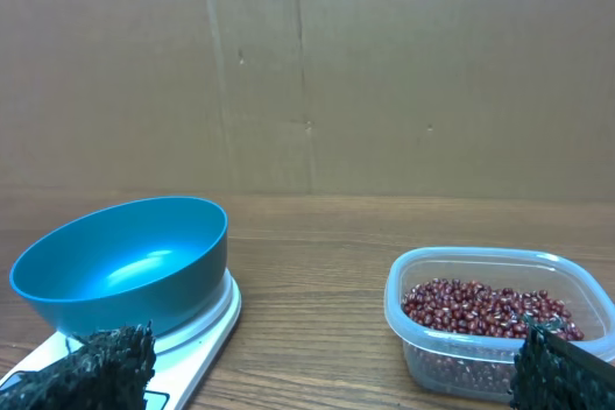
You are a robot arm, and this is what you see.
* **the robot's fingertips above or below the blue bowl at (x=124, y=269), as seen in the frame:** Below.
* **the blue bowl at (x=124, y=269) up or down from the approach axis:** Down.
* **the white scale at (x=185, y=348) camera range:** 31.5 centimetres.
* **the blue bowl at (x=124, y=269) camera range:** 38.3 centimetres.
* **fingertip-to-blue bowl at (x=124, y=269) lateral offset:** Left by 22.1 centimetres.
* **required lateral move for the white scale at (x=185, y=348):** Left.
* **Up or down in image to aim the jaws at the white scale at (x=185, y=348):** Down.
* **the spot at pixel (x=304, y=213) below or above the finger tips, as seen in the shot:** Above.
